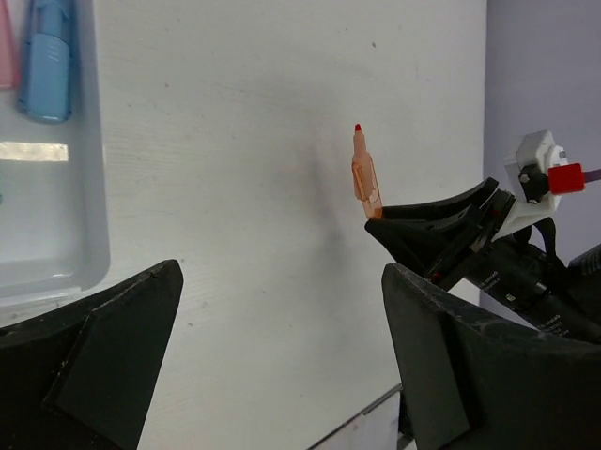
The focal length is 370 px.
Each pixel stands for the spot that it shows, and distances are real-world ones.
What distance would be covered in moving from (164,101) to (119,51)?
4.4 centimetres

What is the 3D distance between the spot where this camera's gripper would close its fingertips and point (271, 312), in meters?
0.234

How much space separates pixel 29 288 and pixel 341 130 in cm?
33.5

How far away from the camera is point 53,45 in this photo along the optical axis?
0.217 metres

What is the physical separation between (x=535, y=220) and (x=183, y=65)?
0.297m

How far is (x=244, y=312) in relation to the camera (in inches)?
13.71

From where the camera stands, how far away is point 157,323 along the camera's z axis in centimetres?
12.7

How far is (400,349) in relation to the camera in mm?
125

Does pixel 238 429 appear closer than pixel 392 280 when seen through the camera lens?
No

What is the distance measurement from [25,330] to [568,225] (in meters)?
0.862

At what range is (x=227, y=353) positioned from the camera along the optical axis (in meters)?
0.338

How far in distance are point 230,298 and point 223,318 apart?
19 mm

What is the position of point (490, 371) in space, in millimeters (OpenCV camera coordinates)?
(36, 27, 68)

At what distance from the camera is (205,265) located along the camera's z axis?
1.037ft

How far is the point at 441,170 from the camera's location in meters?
0.617

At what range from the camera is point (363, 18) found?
444 mm

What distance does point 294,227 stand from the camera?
0.386 metres

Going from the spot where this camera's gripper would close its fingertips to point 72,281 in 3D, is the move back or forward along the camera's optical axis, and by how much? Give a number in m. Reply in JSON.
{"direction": "forward", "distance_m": 0.084}

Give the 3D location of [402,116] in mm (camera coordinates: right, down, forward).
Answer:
(154, -158, 519)

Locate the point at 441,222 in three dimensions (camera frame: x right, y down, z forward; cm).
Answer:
(13.3, -0.5, 33.1)

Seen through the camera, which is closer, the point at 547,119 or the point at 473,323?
the point at 473,323

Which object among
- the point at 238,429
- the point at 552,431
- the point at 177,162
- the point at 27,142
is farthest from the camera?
the point at 238,429

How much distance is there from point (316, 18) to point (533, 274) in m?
0.326

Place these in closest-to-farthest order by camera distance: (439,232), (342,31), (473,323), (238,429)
(473,323)
(439,232)
(238,429)
(342,31)

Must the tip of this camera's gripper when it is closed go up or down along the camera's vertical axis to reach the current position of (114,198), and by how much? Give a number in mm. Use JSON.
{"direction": "up", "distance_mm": 38}

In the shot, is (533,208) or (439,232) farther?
(439,232)

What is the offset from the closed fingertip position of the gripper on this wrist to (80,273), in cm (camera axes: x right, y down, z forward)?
(-13.8, 1.3, 9.7)
